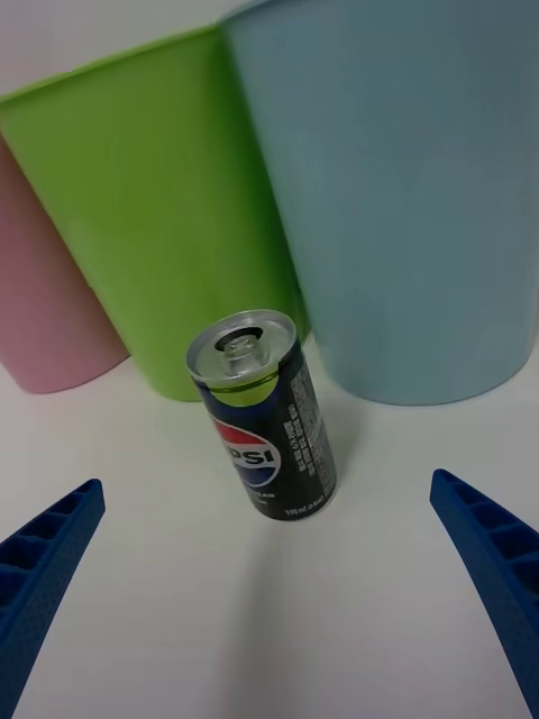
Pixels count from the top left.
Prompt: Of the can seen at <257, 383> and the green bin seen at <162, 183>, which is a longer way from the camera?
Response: The green bin lies farther out.

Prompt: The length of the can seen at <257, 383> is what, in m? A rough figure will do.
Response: Around 0.11 meters long.

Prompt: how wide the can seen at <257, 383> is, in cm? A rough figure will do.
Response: 5 centimeters wide.

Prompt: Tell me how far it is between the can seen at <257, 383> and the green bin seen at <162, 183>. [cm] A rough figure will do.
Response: Best guess: 14 centimeters.

